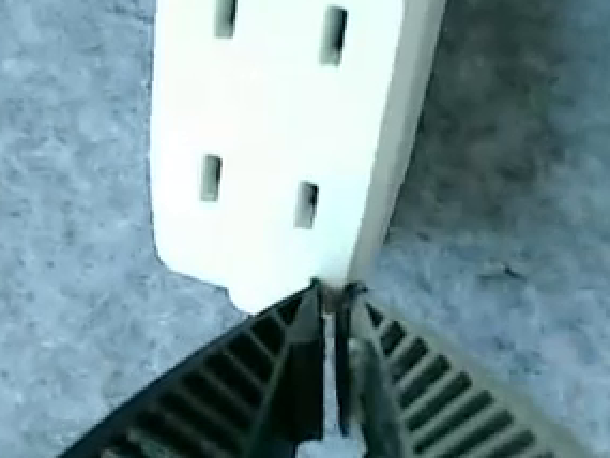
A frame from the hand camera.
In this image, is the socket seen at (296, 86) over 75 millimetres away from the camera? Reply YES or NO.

YES

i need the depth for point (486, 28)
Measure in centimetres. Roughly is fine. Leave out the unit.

12

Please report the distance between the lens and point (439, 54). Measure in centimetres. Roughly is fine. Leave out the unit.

12

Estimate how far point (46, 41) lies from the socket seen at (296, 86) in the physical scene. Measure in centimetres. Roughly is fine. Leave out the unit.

4

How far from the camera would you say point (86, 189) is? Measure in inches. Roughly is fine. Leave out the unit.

6

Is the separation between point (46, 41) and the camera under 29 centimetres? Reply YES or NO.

YES

